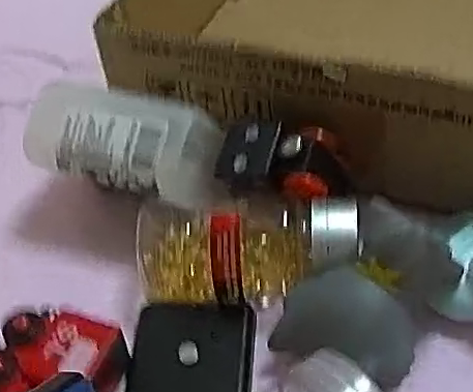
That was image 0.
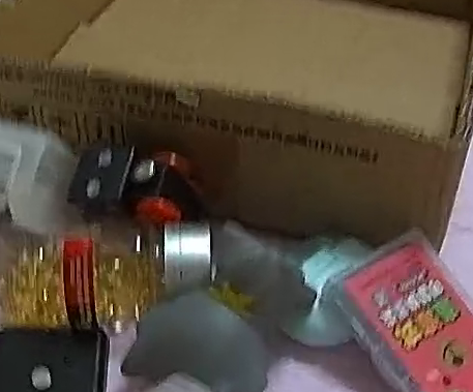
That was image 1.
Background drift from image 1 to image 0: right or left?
right
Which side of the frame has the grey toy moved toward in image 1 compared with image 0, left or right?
left
